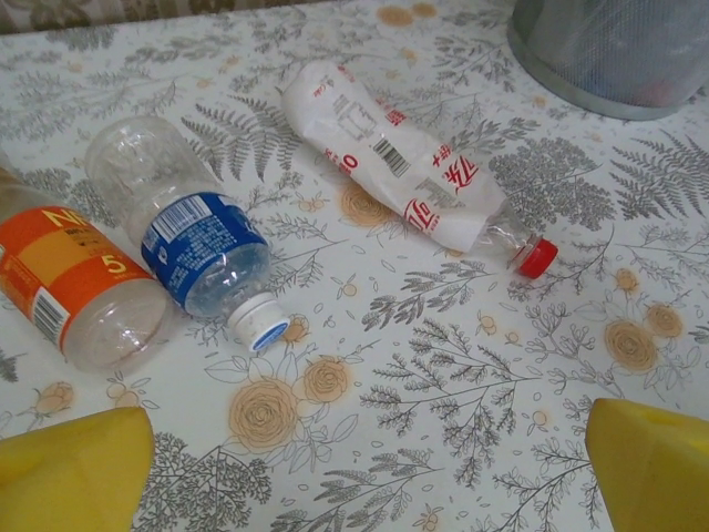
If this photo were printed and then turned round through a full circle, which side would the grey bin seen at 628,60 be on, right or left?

right

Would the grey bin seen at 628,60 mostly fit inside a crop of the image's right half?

yes

